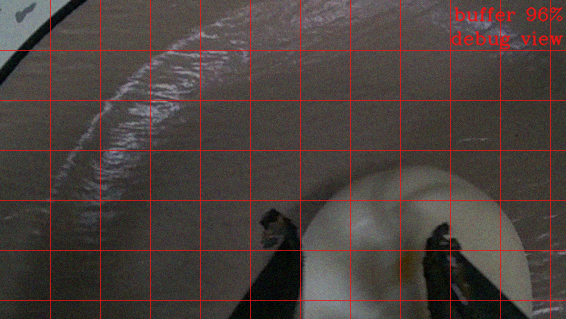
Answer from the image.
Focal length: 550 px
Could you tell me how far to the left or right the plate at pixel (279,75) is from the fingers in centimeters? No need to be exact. left: 2
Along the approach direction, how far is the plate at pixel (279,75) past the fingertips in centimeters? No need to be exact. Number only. 8
